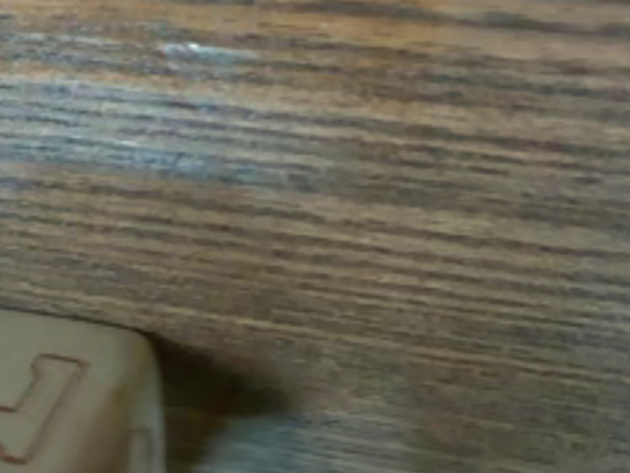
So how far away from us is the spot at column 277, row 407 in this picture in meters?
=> 0.104 metres
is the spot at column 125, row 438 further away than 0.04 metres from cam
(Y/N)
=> Y
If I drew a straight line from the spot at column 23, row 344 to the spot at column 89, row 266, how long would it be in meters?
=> 0.012 metres
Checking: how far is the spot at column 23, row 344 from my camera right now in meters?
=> 0.099 metres
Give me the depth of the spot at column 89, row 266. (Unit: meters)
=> 0.098 metres
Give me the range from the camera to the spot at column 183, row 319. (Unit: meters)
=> 0.100 metres
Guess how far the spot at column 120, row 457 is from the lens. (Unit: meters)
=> 0.094 metres
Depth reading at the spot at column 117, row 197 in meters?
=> 0.093 metres
